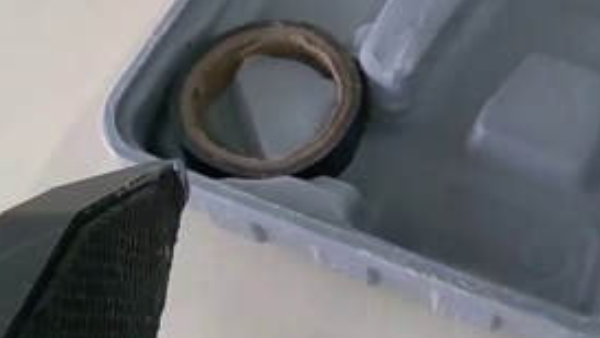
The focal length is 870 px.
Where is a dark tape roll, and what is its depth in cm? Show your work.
Location: (209, 73)
Endpoints: (172, 99), (365, 99)
Apparent span = 365 - 172 = 193 px
Physical span ~ 4.2 cm
Distance from the camera = focal length * physical span / apparent span = 870 * 4.2 / 193 = 18.9 cm
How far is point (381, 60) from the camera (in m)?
0.192
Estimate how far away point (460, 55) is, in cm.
20.5
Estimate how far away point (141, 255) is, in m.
0.087
